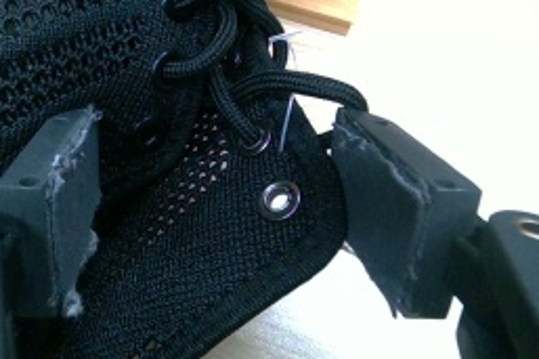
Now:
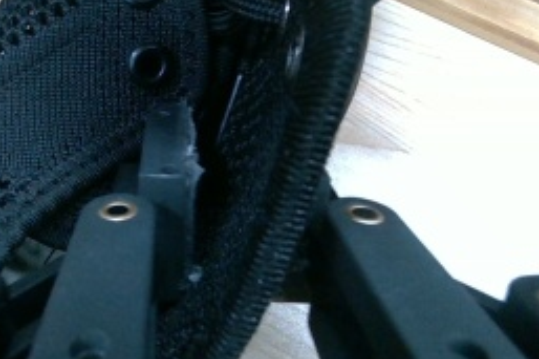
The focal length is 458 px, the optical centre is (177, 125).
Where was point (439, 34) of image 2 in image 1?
hidden
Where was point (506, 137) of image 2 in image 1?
hidden
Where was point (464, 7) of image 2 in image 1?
out of view
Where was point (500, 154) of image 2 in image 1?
hidden
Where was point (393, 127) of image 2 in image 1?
hidden
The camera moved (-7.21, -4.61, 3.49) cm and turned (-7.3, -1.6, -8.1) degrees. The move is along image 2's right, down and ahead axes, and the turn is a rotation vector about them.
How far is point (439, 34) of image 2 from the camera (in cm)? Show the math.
Match in image 1: hidden, so can't triangulate
Depth ~ 18.4 cm
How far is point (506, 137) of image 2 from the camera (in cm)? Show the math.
Match in image 1: hidden, so can't triangulate
Depth ~ 16.5 cm
